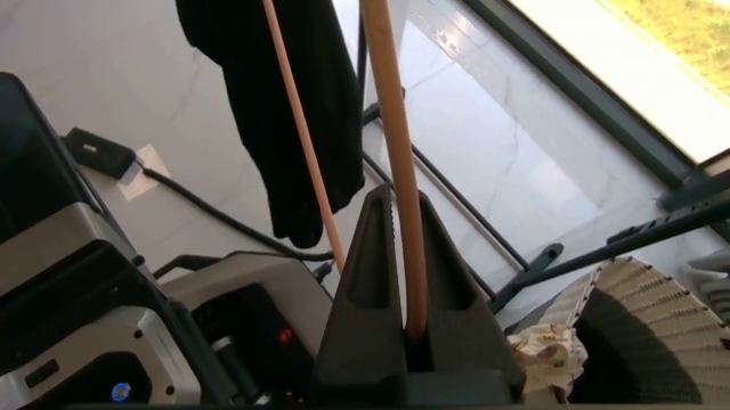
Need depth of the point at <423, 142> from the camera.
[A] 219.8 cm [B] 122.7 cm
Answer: B
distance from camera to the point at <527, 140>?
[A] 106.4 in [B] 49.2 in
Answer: B
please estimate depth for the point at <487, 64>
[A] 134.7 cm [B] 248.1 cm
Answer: A
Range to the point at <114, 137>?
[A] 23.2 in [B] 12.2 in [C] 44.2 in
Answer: C
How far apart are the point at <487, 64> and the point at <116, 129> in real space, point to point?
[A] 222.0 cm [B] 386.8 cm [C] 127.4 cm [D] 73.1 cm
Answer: C
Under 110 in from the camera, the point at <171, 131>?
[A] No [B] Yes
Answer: B
